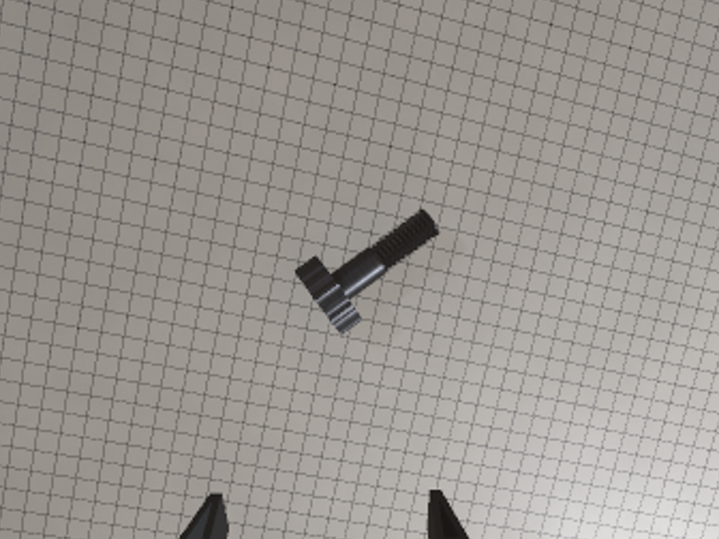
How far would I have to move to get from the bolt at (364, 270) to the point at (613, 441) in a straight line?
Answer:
Approximately 17.7 centimetres
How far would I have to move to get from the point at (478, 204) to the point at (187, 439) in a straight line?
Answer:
Approximately 19.4 centimetres
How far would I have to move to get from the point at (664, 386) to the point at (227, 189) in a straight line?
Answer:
Approximately 26.0 centimetres
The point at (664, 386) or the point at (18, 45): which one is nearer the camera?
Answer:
The point at (18, 45)
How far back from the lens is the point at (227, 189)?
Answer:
Approximately 29.1 centimetres
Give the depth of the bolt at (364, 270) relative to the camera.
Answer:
Approximately 27.3 centimetres
